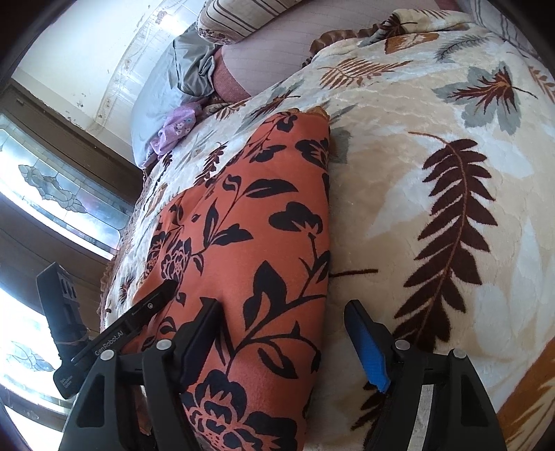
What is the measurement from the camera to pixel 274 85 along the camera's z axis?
426 mm

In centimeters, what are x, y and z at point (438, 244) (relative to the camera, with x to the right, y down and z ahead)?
(9.5, 0.0, 10.4)

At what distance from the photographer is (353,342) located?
98 millimetres

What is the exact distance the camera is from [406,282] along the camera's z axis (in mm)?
107

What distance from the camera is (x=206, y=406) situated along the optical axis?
82mm

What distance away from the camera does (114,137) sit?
889mm

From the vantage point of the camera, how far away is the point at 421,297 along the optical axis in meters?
0.10

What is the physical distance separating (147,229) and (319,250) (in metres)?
0.52

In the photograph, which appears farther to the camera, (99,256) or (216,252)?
(99,256)

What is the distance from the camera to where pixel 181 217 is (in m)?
0.23

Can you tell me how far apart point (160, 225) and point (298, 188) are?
0.22 meters

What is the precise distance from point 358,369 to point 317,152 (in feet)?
0.49

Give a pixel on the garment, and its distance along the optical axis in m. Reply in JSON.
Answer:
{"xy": [263, 215], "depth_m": 0.119}

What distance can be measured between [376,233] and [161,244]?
0.23m

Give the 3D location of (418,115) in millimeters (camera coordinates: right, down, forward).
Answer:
(135, -127, 149)

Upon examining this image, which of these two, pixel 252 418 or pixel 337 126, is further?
pixel 337 126

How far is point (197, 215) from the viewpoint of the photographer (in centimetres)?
18.1

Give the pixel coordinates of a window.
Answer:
(52, 187)

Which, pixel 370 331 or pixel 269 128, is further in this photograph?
pixel 269 128
